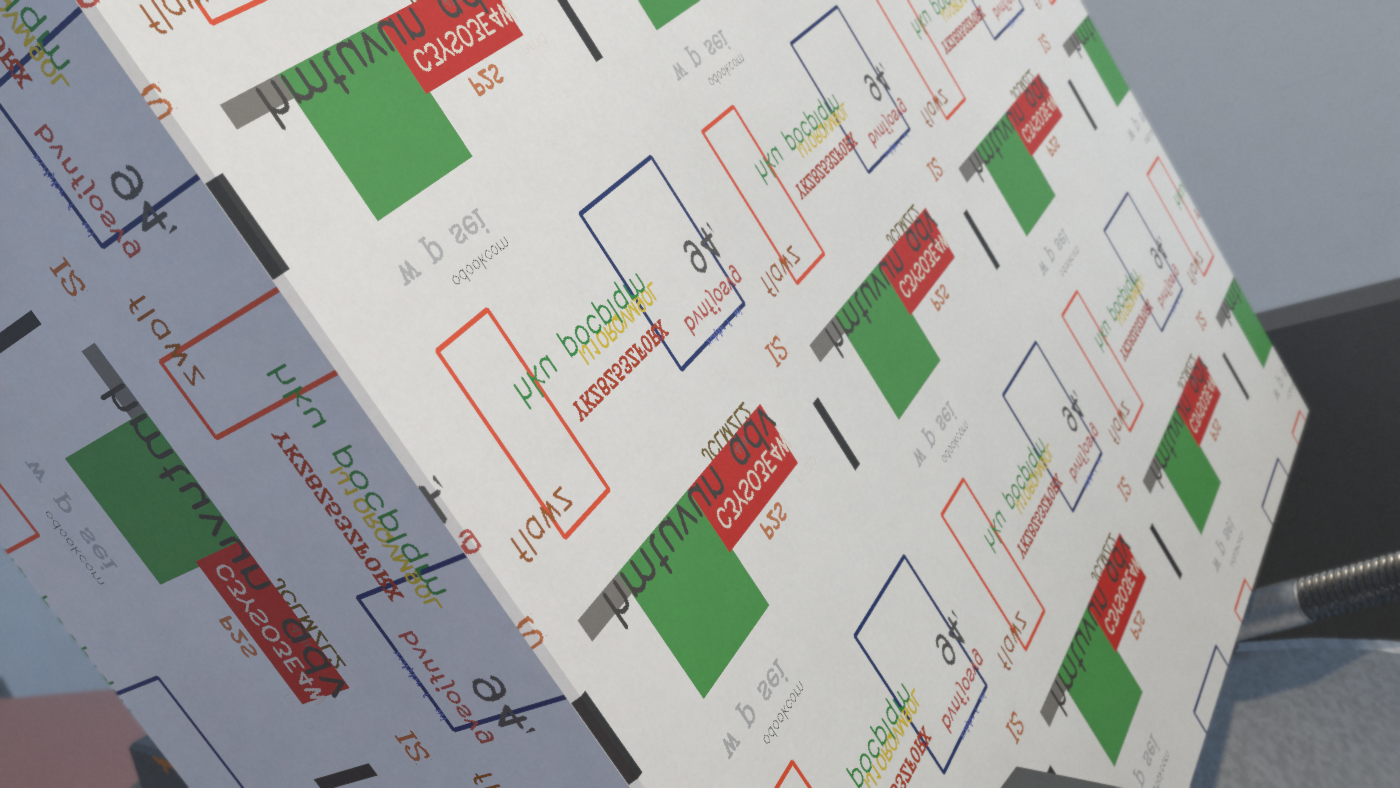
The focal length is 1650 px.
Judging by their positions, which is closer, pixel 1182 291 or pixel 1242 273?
pixel 1182 291

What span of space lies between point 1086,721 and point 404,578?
0.105 m

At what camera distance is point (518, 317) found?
162mm

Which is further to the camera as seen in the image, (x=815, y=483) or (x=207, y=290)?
(x=815, y=483)

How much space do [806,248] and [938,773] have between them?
65 millimetres

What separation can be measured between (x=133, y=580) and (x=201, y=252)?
0.046 m

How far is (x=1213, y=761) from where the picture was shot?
0.290 meters

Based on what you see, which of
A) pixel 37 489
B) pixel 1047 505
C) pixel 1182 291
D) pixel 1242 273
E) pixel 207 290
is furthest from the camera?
pixel 1242 273

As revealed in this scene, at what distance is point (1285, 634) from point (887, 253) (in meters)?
0.183

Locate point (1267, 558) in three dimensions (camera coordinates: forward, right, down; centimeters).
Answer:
(34.8, 12.0, 3.5)

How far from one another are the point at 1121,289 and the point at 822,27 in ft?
0.251

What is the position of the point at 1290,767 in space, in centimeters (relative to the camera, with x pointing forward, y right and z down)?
(28.1, 10.1, 6.4)

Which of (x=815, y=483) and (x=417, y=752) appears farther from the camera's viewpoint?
(x=815, y=483)

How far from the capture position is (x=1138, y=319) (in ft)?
0.889

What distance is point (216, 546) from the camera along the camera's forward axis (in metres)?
0.164

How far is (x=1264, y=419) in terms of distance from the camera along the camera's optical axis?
11.72 inches

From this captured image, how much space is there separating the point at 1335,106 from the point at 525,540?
47.4 cm

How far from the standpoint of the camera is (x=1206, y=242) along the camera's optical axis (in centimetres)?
30.5

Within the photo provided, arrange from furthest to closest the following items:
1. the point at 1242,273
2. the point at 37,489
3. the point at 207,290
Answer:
the point at 1242,273 → the point at 37,489 → the point at 207,290

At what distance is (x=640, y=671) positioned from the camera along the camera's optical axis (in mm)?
159

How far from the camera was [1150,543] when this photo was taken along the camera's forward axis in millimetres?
248

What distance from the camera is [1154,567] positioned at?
247 millimetres

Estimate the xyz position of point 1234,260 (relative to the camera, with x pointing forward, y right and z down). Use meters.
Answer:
(0.598, 0.194, -0.048)
